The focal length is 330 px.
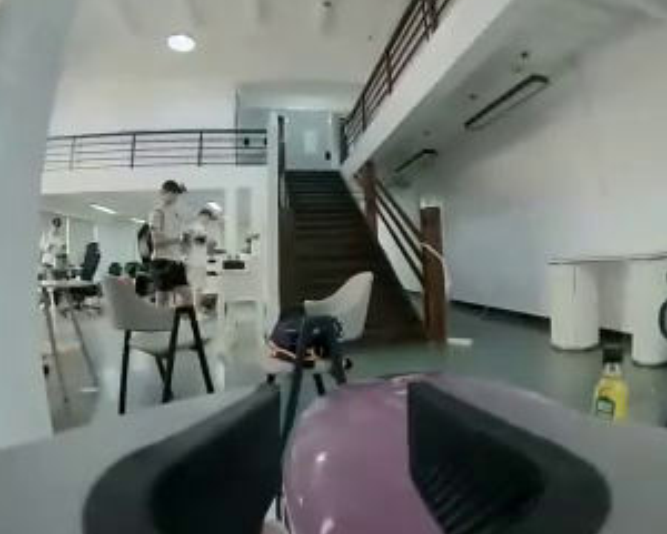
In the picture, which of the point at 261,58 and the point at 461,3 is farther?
the point at 261,58

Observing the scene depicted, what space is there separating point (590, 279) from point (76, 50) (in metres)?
9.04

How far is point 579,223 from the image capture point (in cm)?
267.9

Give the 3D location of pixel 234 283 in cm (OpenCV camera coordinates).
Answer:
(-91.8, 16.5, 306.0)

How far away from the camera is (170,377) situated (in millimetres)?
1518

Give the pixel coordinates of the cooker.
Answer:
(363, 521)

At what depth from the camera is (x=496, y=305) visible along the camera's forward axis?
4041mm

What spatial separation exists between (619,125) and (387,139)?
105.03 inches

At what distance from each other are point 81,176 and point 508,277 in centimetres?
741.7

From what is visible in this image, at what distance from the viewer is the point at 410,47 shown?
10.643ft

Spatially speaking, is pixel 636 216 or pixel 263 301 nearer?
pixel 636 216

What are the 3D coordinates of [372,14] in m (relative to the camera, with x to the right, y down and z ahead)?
(0.801, -5.133, 5.656)

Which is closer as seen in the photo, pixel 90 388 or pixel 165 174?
pixel 90 388

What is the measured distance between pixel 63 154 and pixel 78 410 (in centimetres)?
604.3

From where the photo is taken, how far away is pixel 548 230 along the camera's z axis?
308.4 cm

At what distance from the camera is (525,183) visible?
3.31m

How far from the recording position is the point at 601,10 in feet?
5.33

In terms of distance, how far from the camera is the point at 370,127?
4.60 meters
